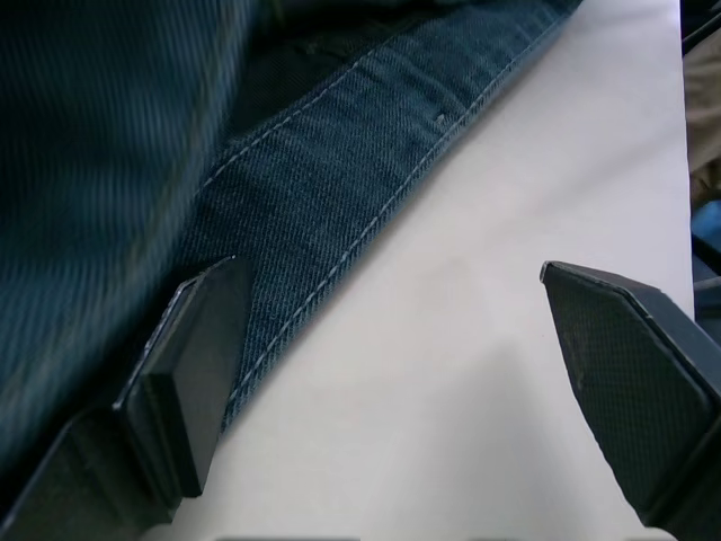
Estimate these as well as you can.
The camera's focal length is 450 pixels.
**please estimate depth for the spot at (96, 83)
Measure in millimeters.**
70 millimeters

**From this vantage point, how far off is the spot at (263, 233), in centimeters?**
10.4 centimeters

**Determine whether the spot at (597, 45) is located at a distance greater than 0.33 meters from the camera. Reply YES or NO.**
NO

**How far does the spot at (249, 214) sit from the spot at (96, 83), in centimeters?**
4.1 centimeters

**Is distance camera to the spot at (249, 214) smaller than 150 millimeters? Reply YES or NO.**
YES

